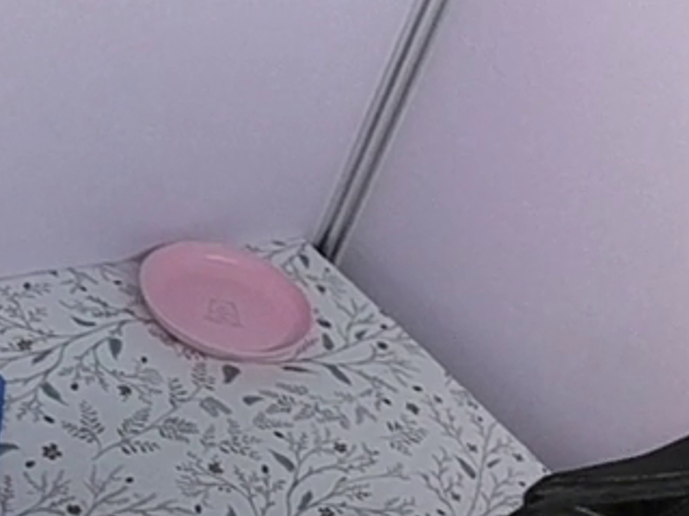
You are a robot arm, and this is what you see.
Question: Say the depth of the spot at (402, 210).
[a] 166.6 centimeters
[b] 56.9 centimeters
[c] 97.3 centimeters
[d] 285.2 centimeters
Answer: c

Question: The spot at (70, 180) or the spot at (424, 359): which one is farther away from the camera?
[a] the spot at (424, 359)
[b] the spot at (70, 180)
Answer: a

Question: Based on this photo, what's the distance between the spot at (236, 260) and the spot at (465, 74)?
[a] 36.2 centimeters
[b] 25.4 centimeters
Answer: a

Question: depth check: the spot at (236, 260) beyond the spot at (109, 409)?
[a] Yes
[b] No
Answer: a

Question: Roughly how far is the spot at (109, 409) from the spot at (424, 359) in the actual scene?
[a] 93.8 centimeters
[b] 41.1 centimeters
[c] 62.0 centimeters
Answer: b

